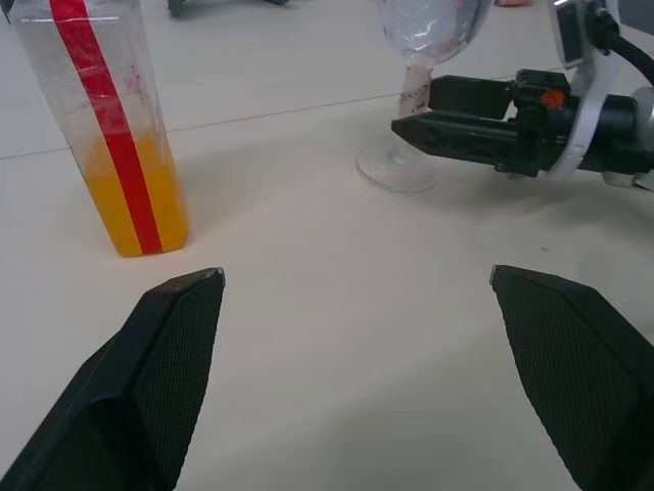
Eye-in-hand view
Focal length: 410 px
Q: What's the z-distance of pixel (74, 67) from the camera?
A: 0.167 meters
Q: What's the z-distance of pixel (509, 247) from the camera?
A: 0.264 meters
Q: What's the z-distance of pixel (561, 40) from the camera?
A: 0.218 meters
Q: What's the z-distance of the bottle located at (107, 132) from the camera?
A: 0.189 meters
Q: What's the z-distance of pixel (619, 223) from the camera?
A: 0.285 meters
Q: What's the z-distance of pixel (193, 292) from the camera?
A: 0.082 meters
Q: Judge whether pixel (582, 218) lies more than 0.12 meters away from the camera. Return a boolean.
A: true
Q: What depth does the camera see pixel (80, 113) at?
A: 0.180 meters
